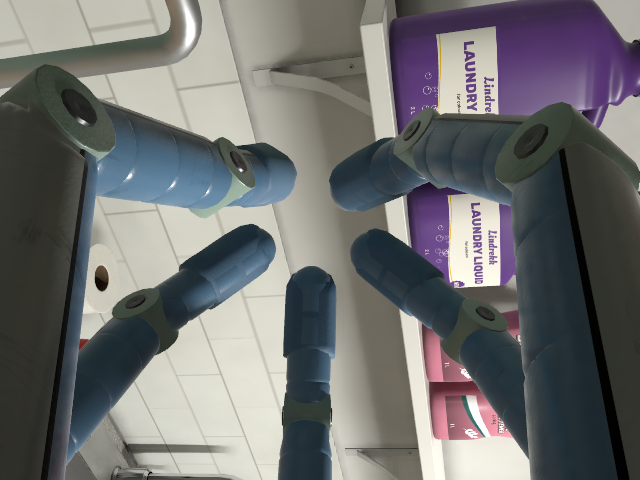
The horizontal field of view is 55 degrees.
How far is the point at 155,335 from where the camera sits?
5.79 inches

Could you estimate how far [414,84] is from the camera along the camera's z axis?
0.63 metres

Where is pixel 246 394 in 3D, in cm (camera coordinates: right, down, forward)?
(-15.3, 32.2, 127.8)

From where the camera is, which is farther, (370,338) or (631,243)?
(370,338)

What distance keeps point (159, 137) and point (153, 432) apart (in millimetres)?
1422

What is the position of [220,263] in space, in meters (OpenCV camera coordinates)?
(-0.026, 0.006, 0.160)

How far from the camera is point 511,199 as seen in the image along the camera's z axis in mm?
83

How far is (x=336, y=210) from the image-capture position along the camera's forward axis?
992 mm

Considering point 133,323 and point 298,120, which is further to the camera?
point 298,120

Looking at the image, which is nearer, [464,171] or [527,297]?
[527,297]

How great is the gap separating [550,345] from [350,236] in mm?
961

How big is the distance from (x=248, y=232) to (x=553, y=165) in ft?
0.34

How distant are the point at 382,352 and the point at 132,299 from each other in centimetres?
104.5

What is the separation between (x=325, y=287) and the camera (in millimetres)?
174

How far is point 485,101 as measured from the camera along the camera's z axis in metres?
0.63

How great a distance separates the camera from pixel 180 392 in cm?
130.2

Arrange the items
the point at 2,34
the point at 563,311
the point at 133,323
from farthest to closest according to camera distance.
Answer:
the point at 2,34 → the point at 133,323 → the point at 563,311

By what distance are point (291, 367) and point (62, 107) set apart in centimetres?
10.8

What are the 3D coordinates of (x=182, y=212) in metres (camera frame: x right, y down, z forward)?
(-0.230, -0.046, 1.026)

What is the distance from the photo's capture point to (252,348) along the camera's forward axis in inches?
47.05

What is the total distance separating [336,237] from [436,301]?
0.87m

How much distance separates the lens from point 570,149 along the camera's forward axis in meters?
0.08

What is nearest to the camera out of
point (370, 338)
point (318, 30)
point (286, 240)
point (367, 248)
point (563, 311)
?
point (563, 311)
